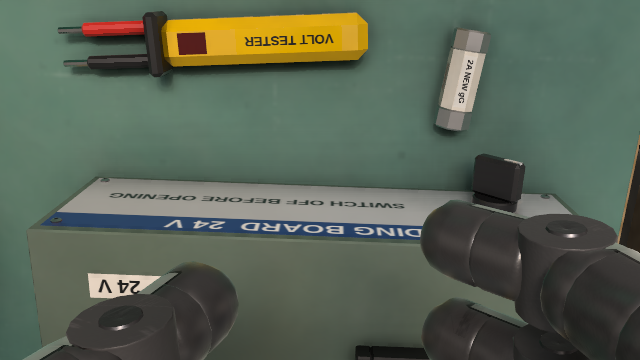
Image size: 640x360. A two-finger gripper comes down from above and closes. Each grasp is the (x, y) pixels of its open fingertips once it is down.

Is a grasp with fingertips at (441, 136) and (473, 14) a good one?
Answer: Yes

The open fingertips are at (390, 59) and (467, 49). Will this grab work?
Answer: No

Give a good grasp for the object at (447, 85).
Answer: [[423, 72], [493, 82]]

